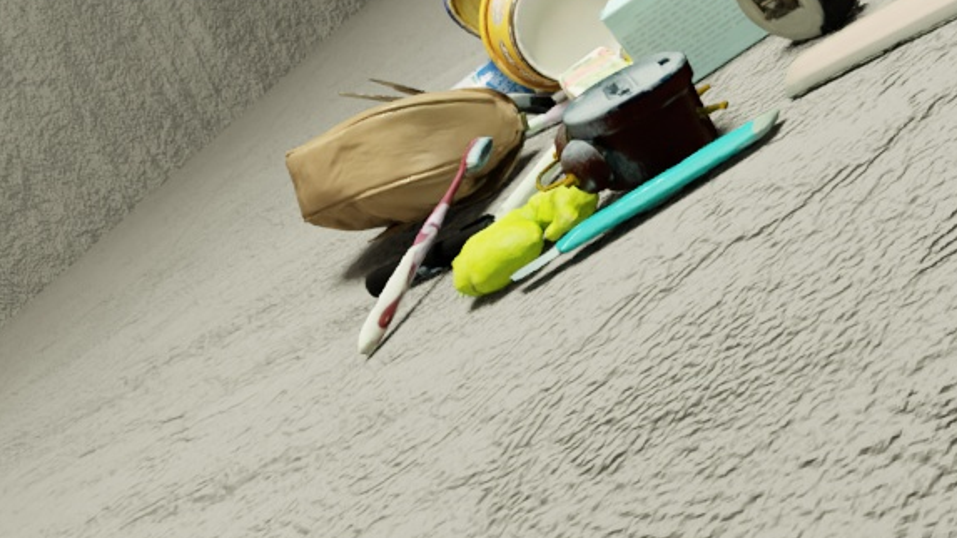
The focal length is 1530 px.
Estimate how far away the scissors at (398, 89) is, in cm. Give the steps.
Edge pixels: (349, 92), (552, 107)
Real size parallel to the image plane ~ 16.6 cm
Size in the image = sqrt((552 - 349)**2 + (107 - 92)**2) = 204 px
Distance from the camera = focal length * real size / size in the image = 1530 * 16.6 / 204 = 124.5 cm
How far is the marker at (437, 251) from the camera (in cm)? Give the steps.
Edge pixels: (365, 288), (494, 222)
Real size parallel to the image plane ~ 10.0 cm
Size in the image = sqrt((494 - 365)**2 + (288 - 222)**2) = 145 px
Distance from the camera = focal length * real size / size in the image = 1530 * 10.0 / 145 = 105.5 cm
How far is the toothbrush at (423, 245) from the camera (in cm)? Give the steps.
Edge pixels: (486, 137), (360, 355)
Real size parallel to the image plane ~ 17.0 cm
Size in the image = sqrt((486 - 360)**2 + (355 - 137)**2) = 252 px
Distance from the camera = focal length * real size / size in the image = 1530 * 17.0 / 252 = 103.2 cm
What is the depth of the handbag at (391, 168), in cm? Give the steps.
Edge pixels: (294, 194), (526, 123)
Real size parallel to the image plane ~ 18.9 cm
Size in the image = sqrt((526 - 294)**2 + (194 - 123)**2) = 243 px
Distance from the camera = focal length * real size / size in the image = 1530 * 18.9 / 243 = 119.0 cm
